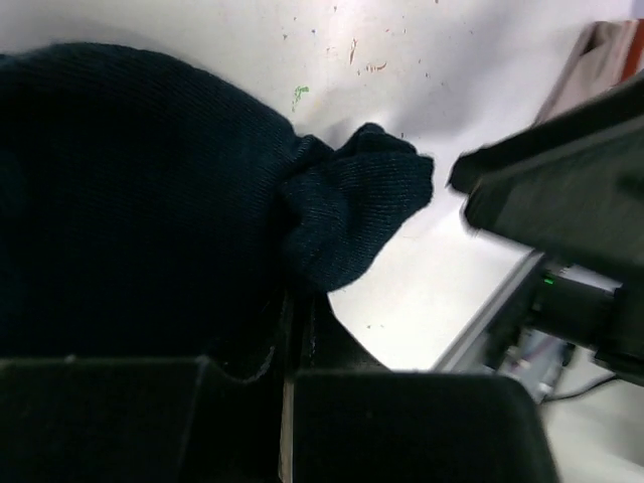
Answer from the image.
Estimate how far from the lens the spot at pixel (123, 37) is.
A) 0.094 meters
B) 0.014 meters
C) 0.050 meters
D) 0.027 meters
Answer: A)
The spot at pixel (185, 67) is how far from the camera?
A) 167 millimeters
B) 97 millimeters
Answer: B)
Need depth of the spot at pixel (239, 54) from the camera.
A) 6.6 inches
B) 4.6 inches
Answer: B)
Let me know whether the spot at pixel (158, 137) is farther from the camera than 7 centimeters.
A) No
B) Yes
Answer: B)
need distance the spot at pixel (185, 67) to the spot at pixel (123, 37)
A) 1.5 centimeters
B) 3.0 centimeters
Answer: A)
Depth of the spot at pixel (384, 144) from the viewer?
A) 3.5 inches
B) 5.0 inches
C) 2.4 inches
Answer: B)
